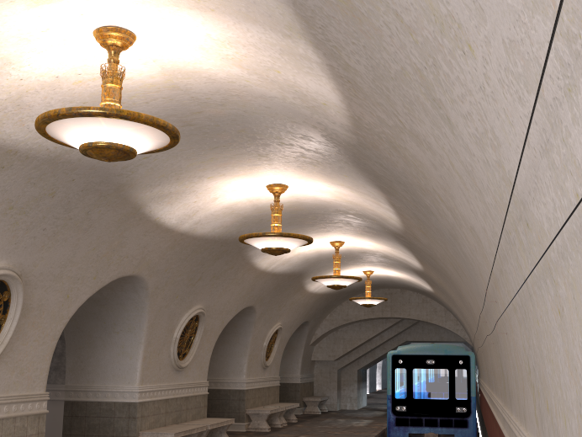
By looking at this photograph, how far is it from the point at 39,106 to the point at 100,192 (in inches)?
83.7

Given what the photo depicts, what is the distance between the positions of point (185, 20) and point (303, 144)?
284 centimetres

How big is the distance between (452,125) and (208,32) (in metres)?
2.64

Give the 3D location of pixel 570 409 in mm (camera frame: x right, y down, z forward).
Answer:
(925, 632, 2410)

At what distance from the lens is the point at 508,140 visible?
86.0 inches

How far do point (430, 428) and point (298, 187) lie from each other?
389 inches

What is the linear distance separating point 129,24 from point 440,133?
277 cm

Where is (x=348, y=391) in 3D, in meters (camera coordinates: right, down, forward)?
(2.03, 6.11, 26.03)

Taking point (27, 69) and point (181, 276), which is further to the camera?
point (181, 276)

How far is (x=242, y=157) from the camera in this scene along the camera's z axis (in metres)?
8.80

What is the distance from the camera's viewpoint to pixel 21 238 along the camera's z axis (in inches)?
318

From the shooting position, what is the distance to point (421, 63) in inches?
117

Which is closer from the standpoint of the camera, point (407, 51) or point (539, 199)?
point (539, 199)

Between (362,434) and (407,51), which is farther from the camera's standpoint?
(362,434)

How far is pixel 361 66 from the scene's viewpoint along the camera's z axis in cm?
416

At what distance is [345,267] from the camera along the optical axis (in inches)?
724

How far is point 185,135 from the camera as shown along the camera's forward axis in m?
7.92

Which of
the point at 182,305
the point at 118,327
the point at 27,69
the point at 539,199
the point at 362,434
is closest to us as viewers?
the point at 539,199

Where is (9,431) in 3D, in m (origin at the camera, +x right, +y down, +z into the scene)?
(-3.25, 2.46, 8.69)

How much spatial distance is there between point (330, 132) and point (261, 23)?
7.25 ft

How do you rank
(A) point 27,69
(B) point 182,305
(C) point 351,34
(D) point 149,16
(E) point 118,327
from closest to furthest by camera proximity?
(C) point 351,34 < (D) point 149,16 < (A) point 27,69 < (E) point 118,327 < (B) point 182,305

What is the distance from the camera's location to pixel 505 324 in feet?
16.3

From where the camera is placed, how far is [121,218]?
9.39 m
